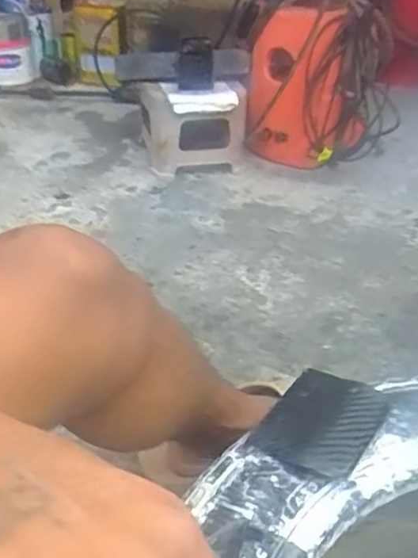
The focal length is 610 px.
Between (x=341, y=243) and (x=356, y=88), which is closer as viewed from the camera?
(x=341, y=243)

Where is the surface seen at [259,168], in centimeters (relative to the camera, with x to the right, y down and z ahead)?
(11.6, -25.4, 139.2)

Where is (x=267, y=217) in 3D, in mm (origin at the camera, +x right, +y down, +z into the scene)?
(116, -123, 1213)

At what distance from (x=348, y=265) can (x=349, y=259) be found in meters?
0.03

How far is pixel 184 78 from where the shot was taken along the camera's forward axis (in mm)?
1291

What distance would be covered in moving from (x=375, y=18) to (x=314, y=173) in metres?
0.34

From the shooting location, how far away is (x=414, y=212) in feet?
4.12

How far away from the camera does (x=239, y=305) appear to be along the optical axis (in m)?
0.98

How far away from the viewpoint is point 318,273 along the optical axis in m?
1.07

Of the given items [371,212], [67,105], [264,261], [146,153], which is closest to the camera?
[264,261]

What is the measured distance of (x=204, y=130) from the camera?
1.29 m

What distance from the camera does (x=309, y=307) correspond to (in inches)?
39.24

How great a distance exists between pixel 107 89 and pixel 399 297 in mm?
1114

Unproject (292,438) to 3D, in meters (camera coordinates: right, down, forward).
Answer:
(0.066, 0.125, 0.481)

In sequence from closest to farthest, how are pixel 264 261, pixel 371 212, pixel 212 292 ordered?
pixel 212 292 → pixel 264 261 → pixel 371 212

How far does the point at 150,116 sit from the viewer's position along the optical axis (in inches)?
52.77

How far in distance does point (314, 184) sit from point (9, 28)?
105.4cm

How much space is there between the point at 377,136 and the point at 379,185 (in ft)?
0.35

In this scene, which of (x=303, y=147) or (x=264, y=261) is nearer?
(x=264, y=261)

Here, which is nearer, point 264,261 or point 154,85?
point 264,261

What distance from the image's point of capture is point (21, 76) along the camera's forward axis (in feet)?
5.69

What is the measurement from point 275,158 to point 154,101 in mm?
307

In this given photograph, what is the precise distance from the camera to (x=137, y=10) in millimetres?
1536
